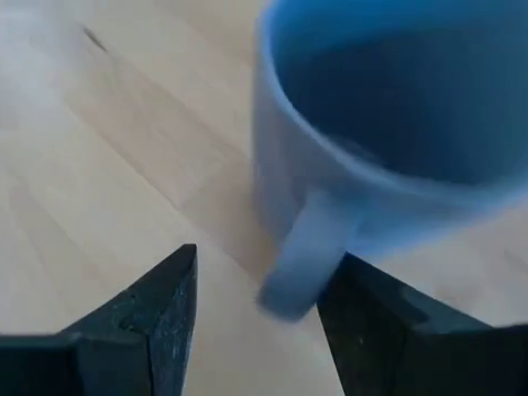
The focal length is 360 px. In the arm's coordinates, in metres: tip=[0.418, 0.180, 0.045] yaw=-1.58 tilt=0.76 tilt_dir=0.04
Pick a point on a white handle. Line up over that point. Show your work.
White handle: at (314, 249)
Where the gripper would land: (251, 288)
Gap right in the image: about 0.012 m
Gap up in the image: about -0.004 m
Image right, in the arm's axes = (cos(yaw), sin(yaw)) = (cos(-1.58), sin(-1.58)) = (-0.009, -1.000)
Image up, in the arm's axes = (-sin(yaw), cos(yaw)) = (1.000, -0.009)
Move = gap right * image right + gap up * image up = 0.012 * (-0.009, -1.000) + (-0.004) * (1.000, -0.009) = (-0.004, -0.012) m
Goal = tip + move = (0.418, 0.180) + (-0.004, -0.012) = (0.414, 0.168) m
Distance to move = sqrt((-0.004)^2 + (-0.012)^2) = 0.013 m
Already lined up (within 0.02 m)? 0.013 < 0.02, so yes
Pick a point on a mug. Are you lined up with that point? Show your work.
Mug: at (426, 136)
Where the gripper would land: (251, 288)
Gap right in the image: about 0.070 m
Gap up in the image: about 0.052 m
Image right, in the arm's axes = (cos(yaw), sin(yaw)) = (cos(-1.58), sin(-1.58)) = (-0.009, -1.000)
Image up, in the arm's axes = (-sin(yaw), cos(yaw)) = (1.000, -0.009)
Move = gap right * image right + gap up * image up = 0.070 * (-0.009, -1.000) + 0.052 * (1.000, -0.009) = (0.051, -0.070) m
Goal = tip + move = (0.418, 0.180) + (0.051, -0.070) = (0.469, 0.110) m
Distance to move = sqrt(0.051^2 + (-0.070)^2) = 0.087 m
Lined up (within 0.02 m)? 0.087 >= 0.02, so no
